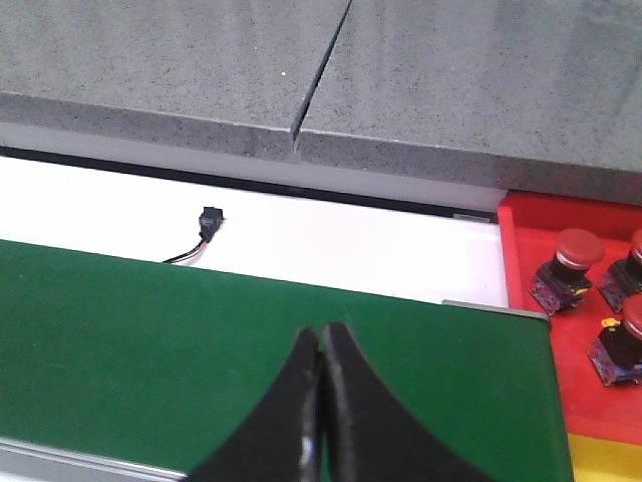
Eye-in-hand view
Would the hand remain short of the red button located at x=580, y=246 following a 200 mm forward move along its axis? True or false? true
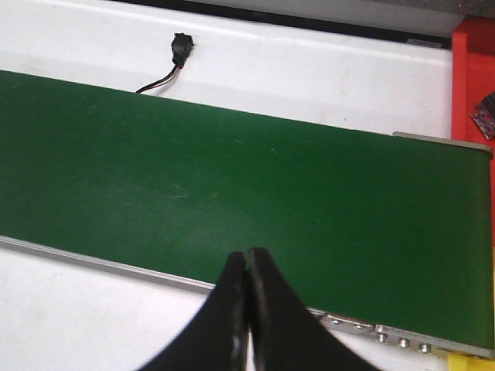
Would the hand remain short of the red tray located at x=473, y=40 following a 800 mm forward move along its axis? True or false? false
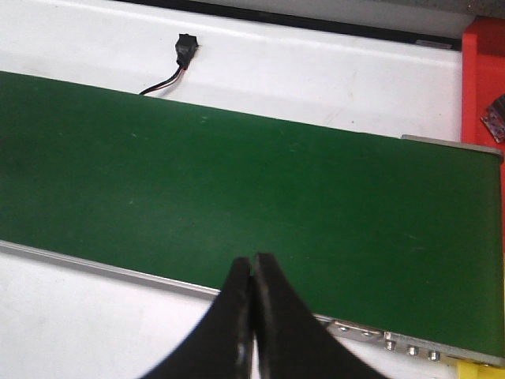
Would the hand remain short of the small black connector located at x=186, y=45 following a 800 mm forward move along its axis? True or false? false
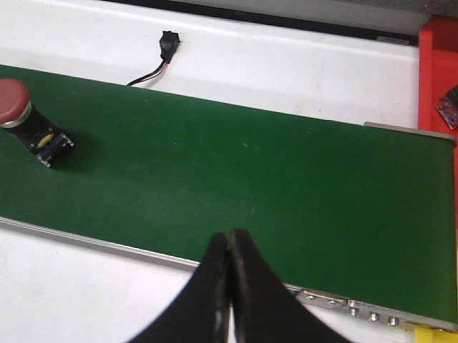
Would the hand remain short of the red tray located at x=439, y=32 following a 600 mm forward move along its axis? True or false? false
